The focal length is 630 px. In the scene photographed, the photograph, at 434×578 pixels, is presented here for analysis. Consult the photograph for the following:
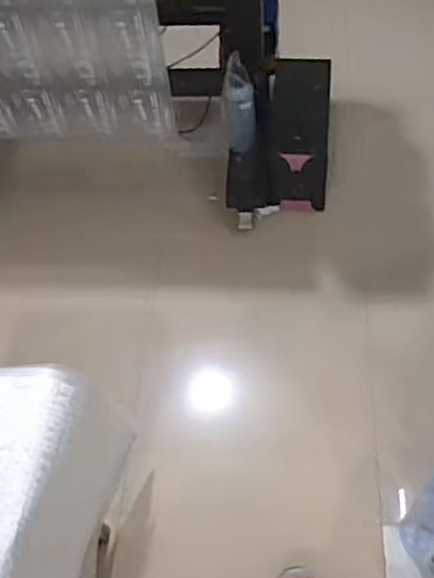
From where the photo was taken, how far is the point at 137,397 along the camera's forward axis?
5.591 feet

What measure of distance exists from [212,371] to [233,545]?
1.396ft

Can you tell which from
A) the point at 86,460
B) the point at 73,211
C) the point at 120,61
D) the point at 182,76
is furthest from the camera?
the point at 73,211

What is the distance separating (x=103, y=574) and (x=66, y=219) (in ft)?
4.20

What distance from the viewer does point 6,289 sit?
182.7cm

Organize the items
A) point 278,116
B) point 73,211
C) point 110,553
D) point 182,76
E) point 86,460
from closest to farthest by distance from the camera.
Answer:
point 86,460 → point 110,553 → point 278,116 → point 182,76 → point 73,211

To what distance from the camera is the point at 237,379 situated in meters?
1.66

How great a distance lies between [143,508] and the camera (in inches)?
59.33

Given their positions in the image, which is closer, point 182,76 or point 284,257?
point 284,257

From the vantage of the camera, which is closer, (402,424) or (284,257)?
(402,424)

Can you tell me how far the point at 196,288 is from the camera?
1756 millimetres

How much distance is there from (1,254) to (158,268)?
71.8cm

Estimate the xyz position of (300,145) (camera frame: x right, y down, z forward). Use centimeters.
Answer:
(24.6, -42.3, 184.7)

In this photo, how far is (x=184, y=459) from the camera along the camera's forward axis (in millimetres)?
1558

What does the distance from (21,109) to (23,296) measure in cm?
52.0

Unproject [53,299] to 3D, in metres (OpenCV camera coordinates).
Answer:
(-0.459, 0.029, 1.798)

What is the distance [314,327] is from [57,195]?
3.709 feet

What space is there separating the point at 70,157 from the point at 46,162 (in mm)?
85

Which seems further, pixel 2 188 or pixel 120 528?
pixel 2 188

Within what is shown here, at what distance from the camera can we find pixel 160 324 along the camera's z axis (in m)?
1.74

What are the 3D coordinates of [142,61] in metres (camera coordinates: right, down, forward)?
(-0.187, -0.572, 1.583)

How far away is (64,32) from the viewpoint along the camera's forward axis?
5.169ft

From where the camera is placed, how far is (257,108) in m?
1.88
